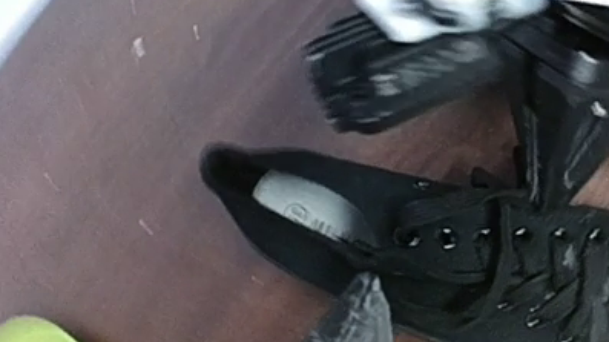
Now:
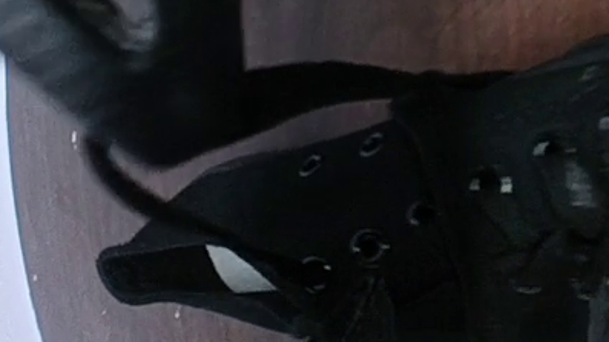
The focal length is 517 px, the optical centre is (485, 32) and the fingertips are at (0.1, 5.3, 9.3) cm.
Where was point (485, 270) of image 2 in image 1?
[499, 280]
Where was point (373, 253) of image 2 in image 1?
[447, 243]
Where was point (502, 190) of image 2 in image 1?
[530, 242]
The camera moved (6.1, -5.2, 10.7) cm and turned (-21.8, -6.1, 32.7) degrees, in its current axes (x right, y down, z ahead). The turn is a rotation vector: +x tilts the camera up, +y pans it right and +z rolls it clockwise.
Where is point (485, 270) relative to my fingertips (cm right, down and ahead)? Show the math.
Same point in image 1: (499, 280)
Lens distortion: significant, but it mostly cancels in the depth
Without the rotation = (499, 280) rotated by (21.8, 6.1, -32.7) degrees = (619, 21)
Shift in y = 21 - 270 = -249 px
Pixels from centre = 21 - 32 = -11 px
Depth = (focal length * move down - pixels from centre * move ahead) / shift = (517 * (-5.2) - (-11) * 10.7) / (-249) = (-2688.4 - (-117.7)) / (-249) = -2570.7 / (-249) = 10.3 cm
Right of the camera ~ 0.0 cm
Down from the camera ~ 5.1 cm
Offset = (right, down, depth) - fingertips = (0.0, 5.1, 10.3) - (0.1, 5.3, 9.3) = (-0.1, -0.2, 1.0) cm
Between the fingers? maybe
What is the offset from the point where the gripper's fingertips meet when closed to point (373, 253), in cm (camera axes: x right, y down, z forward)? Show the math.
Same point in image 1: (447, 243)
Lens distortion: significant, but it mostly cancels in the depth
Without the rotation = (447, 243) rotated by (21.8, 6.1, -32.7) degrees = (560, 19)
Shift in y = 19 - 253 = -234 px
Pixels from centre = 19 - 32 = -13 px
Depth = (focal length * move down - pixels from centre * move ahead) / shift = (517 * (-5.2) - (-13) * 10.7) / (-234) = (-2688.4 - (-139.1)) / (-234) = -2549.3 / (-234) = 10.9 cm
Right of the camera ~ -2.6 cm
Down from the camera ~ 5.0 cm
Offset = (right, down, depth) - fingertips = (-2.6, 5.0, 10.9) - (0.1, 5.3, 9.3) = (-2.7, -0.3, 1.6) cm
Between the fingers? no
